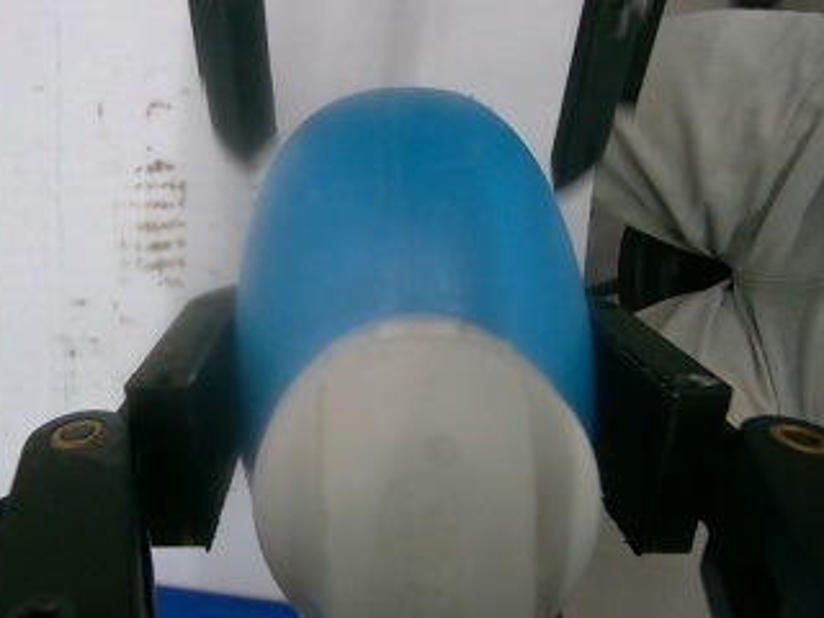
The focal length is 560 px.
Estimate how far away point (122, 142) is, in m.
0.322
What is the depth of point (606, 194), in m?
0.466
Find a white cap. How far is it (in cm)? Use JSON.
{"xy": [428, 485], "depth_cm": 5.8}
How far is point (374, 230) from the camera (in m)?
0.078
